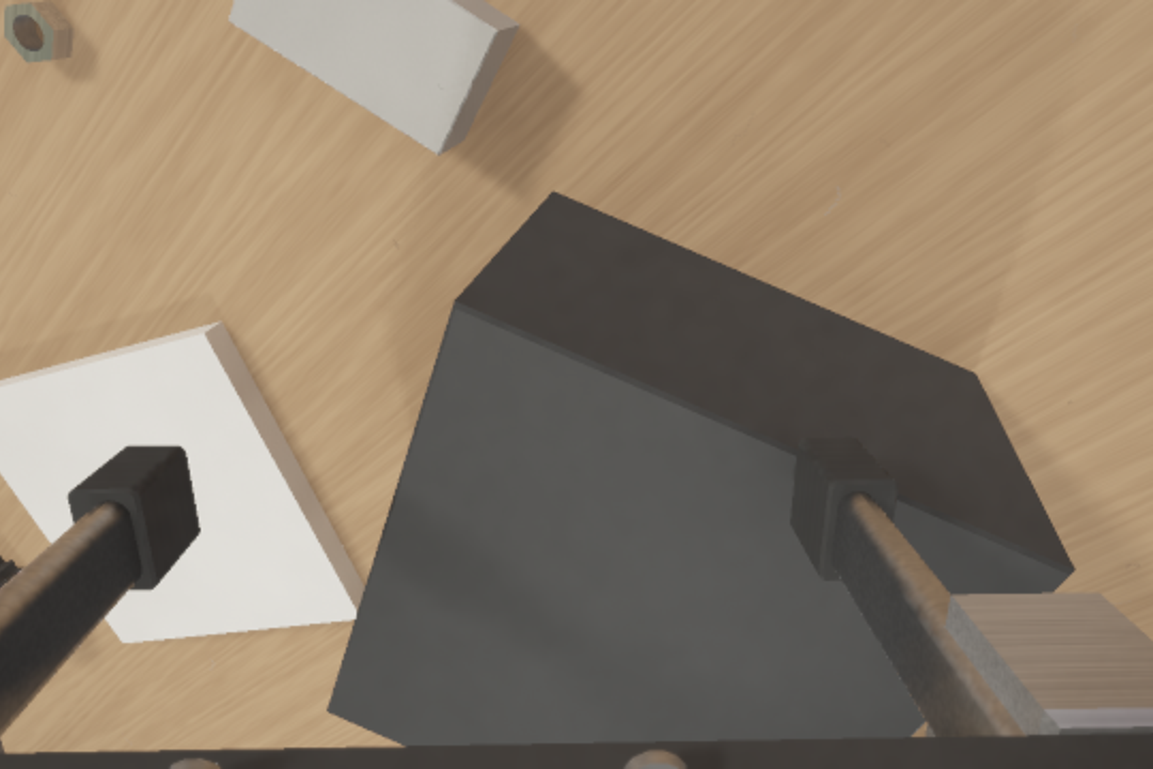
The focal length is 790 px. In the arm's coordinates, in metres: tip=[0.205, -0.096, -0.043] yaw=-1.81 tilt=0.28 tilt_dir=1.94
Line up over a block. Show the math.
Block: at (393, 56)
Where the gripper would land: (519, 439)
Error right in the picture: about -0.040 m
Error up in the picture: about 0.056 m
Picture right, in the arm's axes = (cos(yaw), sin(yaw)) = (cos(-1.81), sin(-1.81)) = (-0.237, -0.972)
Picture up, in the arm's axes = (-sin(yaw), cos(yaw)) = (0.972, -0.237)
Move = error right * picture right + error up * picture up = -0.040 * (-0.237, -0.972) + 0.056 * (0.972, -0.237) = (0.064, 0.026) m
Target = tip + move = (0.205, -0.096) + (0.064, 0.026) = (0.269, -0.070) m
Distance to move = sqrt(0.064^2 + 0.026^2) = 0.069 m
Already lined up (within 0.02 m)? 0.069 >= 0.02, so no
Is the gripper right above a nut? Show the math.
Nut: at (28, 37)
Where the gripper would land: (519, 439)
Error right in the picture: about -0.143 m
Error up in the picture: about 0.057 m
Picture right, in the arm's axes = (cos(yaw), sin(yaw)) = (cos(-1.81), sin(-1.81)) = (-0.237, -0.972)
Picture up, in the arm's axes = (-sin(yaw), cos(yaw)) = (0.972, -0.237)
Move = error right * picture right + error up * picture up = -0.143 * (-0.237, -0.972) + 0.057 * (0.972, -0.237) = (0.089, 0.125) m
Target = tip + move = (0.205, -0.096) + (0.089, 0.125) = (0.294, 0.029) m
Distance to move = sqrt(0.089^2 + 0.125^2) = 0.153 m
Lined up (within 0.02 m)? 0.153 >= 0.02, so no
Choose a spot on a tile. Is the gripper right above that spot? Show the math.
Tile: at (235, 473)
Where the gripper would land: (519, 439)
Error right in the picture: about -0.110 m
Error up in the picture: about -0.066 m
Picture right, in the arm's axes = (cos(yaw), sin(yaw)) = (cos(-1.81), sin(-1.81)) = (-0.237, -0.972)
Picture up, in the arm's axes = (-sin(yaw), cos(yaw)) = (0.972, -0.237)
Move = error right * picture right + error up * picture up = -0.110 * (-0.237, -0.972) + (-0.066) * (0.972, -0.237) = (-0.038, 0.123) m
Target = tip + move = (0.205, -0.096) + (-0.038, 0.123) = (0.167, 0.027) m
Distance to move = sqrt((-0.038)^2 + 0.123^2) = 0.129 m
Lined up (within 0.02 m)? 0.129 >= 0.02, so no
